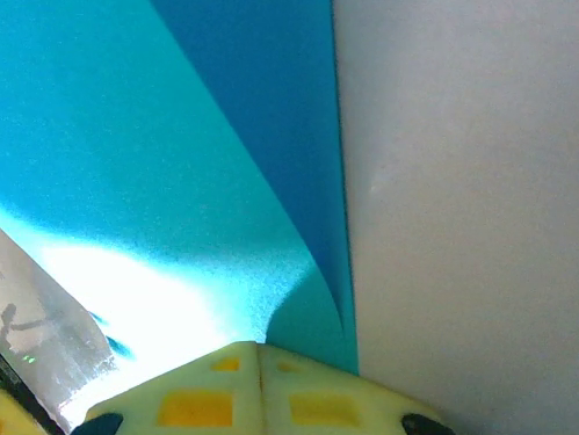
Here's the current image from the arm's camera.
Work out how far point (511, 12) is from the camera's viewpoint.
40 mm
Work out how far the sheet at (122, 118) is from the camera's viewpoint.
75 mm
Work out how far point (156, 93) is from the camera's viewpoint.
67 mm
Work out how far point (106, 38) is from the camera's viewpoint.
66 mm
